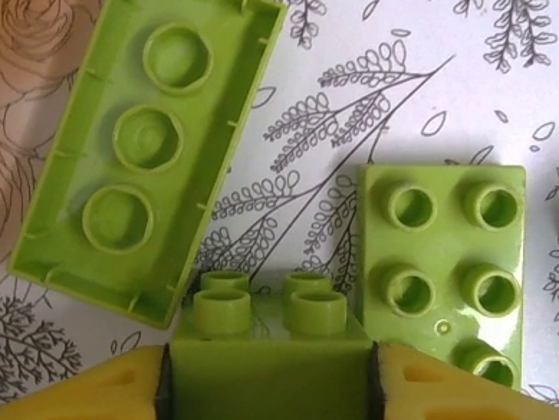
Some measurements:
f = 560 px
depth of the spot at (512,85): 11.7 centimetres.
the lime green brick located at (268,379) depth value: 8.8 centimetres.
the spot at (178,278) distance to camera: 10.5 centimetres.
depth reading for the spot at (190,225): 10.5 centimetres.
